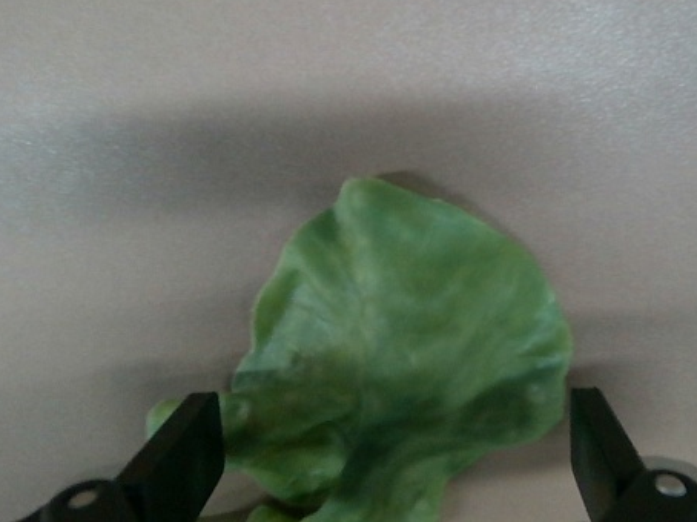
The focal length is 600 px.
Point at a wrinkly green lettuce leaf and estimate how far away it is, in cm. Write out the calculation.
Location: (407, 356)
Edges: (251, 351), (520, 443)
Size in pixels = sqrt((520 - 251)^2 + (443 - 351)^2) = 284 px
Physical size ≈ 7.6 cm
Distance = focal length * physical size / size in pixels = 600 * 7.6 / 284 = 16.1 cm
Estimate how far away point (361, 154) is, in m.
0.161
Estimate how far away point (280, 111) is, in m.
0.160
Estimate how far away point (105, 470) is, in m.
0.175
